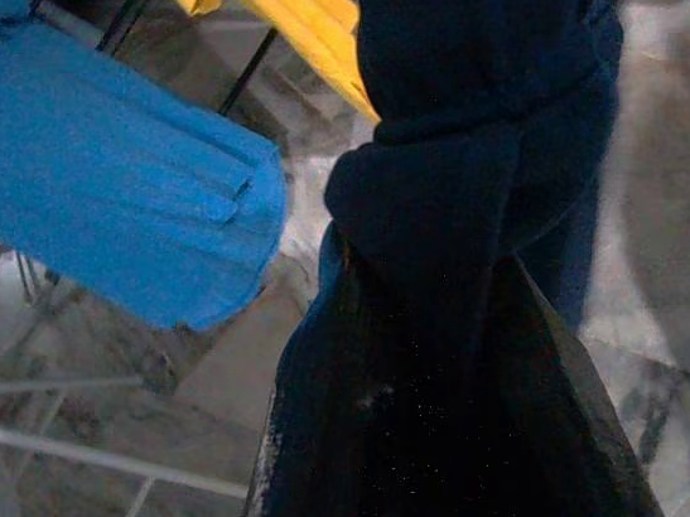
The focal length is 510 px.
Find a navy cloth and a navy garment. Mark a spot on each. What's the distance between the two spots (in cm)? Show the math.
Navy cloth: pixel (152, 201), depth: about 73.5 cm
Navy garment: pixel (491, 32), depth: about 7.2 cm
Offset across the image: about 35.0 cm
Depth offset = 73.5 - 7.2 = 66.3 cm
Distance = sqrt(offset across the image^2 + depth offset^2) = sqrt(35.0^2 + 66.3^2) = 75.0 cm
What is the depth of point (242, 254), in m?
0.843
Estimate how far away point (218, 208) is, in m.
0.813
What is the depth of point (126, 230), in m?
0.707
